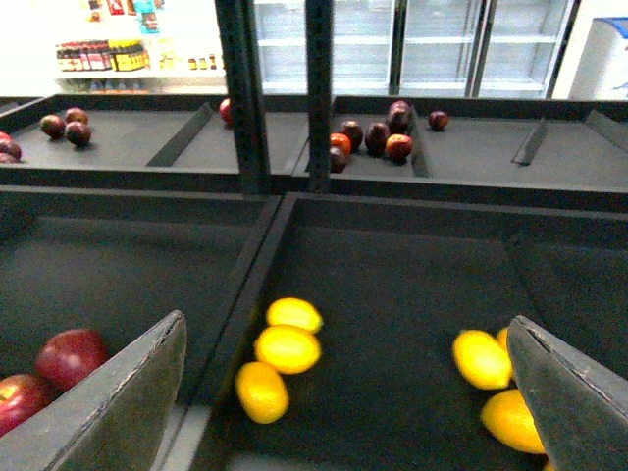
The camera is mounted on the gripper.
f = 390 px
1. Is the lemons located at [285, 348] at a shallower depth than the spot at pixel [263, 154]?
yes
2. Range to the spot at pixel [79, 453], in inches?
~2.4 in
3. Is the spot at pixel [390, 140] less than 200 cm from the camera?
yes
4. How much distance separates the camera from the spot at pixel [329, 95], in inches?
~30.8 in
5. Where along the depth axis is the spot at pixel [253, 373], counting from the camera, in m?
~0.492 m
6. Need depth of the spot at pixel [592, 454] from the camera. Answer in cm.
~7.4 cm
